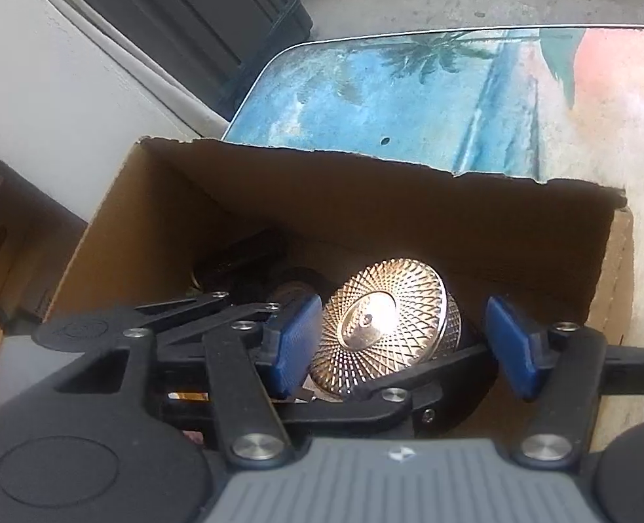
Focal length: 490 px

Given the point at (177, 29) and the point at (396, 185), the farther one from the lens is the point at (177, 29).
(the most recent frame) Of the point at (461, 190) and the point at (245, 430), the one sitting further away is the point at (461, 190).
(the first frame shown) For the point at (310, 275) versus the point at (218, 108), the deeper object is the point at (218, 108).
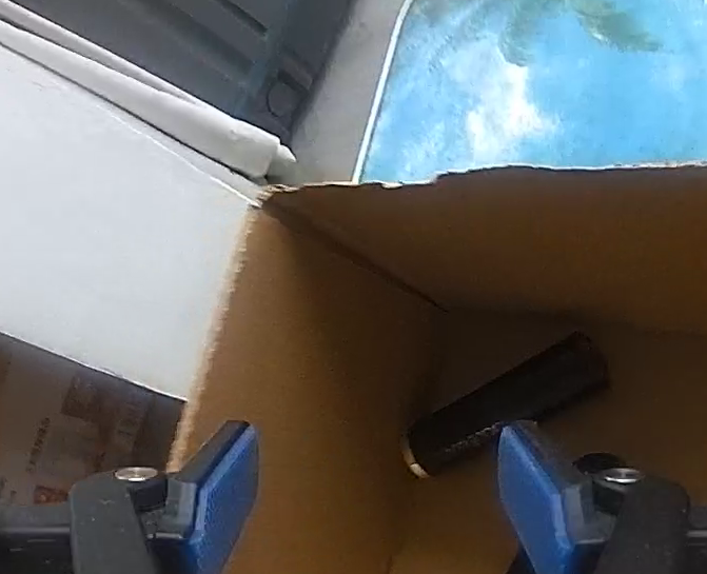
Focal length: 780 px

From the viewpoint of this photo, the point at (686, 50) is 0.303 metres away.
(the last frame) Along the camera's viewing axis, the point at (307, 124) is 1.230 metres out.
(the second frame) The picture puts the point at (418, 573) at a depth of 0.294 metres.
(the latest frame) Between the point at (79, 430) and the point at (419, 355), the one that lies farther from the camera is the point at (79, 430).
